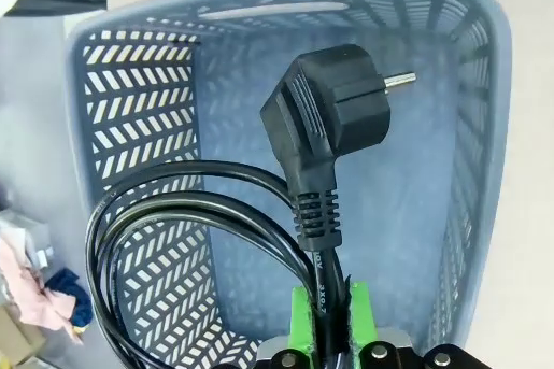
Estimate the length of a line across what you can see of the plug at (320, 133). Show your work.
Actual size: about 5.6 cm
Edges: (291, 198), (359, 46)
Apparent size = sqrt((359 - 291)^2 + (198 - 46)^2) = 167 px
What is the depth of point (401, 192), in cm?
27.0
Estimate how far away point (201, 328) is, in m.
0.358
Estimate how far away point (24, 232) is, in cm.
179.0
